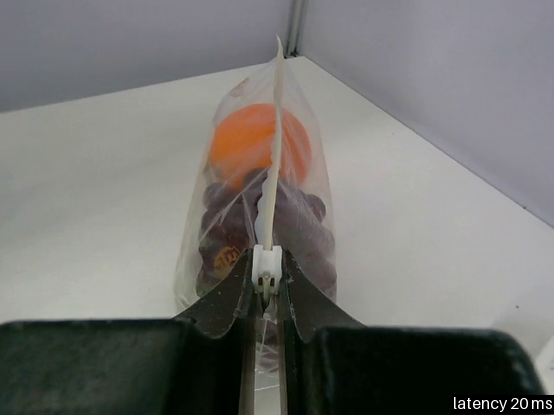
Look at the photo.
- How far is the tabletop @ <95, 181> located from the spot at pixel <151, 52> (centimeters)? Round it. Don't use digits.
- Thirty-five centimetres
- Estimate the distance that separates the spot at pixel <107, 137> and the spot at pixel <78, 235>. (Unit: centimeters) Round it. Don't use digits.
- Nineteen centimetres
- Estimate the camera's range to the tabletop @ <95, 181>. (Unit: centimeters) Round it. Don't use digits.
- Forty-five centimetres
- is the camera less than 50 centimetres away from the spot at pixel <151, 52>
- No
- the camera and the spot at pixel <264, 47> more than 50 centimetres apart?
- Yes
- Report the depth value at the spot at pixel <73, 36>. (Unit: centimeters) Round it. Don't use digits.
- Fifty-eight centimetres
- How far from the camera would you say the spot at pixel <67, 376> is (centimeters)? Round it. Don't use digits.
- Three centimetres
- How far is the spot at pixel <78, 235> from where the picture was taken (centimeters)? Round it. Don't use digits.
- Thirty-nine centimetres
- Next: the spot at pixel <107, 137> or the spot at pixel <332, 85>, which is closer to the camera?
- The spot at pixel <107, 137>
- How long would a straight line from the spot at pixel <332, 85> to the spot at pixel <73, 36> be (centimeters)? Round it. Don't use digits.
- Fifty centimetres
